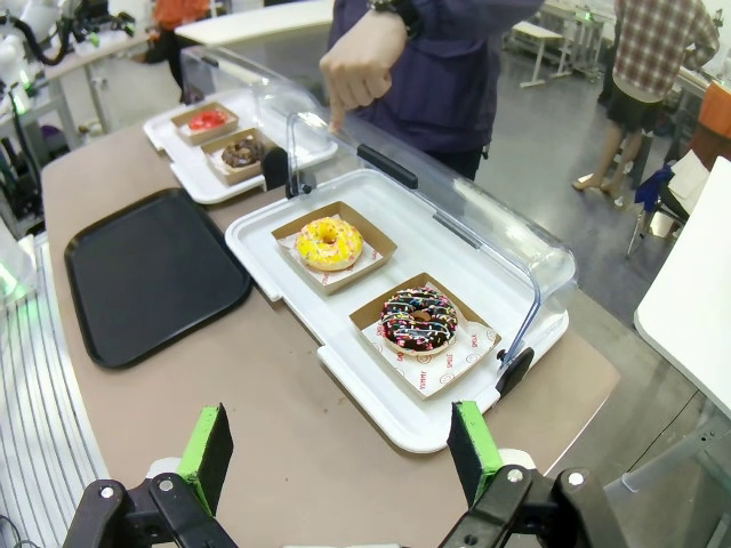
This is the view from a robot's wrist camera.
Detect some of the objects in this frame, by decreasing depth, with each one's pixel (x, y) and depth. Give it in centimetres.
- white table: [299, 16], 146.7 cm
- red donut: [213, 119], 84.9 cm
- brown cardboard box: [198, 138], 82.3 cm
- white tray: [190, 166], 77.5 cm
- chocolate sprinkle donut: [248, 151], 76.1 cm
- brown cardboard box: [230, 176], 71.4 cm
- clear plastic cover: [271, 97], 63.7 cm
- yellow donut: [328, 243], 60.6 cm
- black tray: [144, 276], 57.5 cm
- white table: [684, 314], 55.2 cm
- chocolate sprinkle donut: [416, 320], 49.8 cm
- brown cardboard box: [426, 376], 46.5 cm
- white tray: [414, 424], 43.0 cm
- clear plastic cover: [541, 271], 36.4 cm

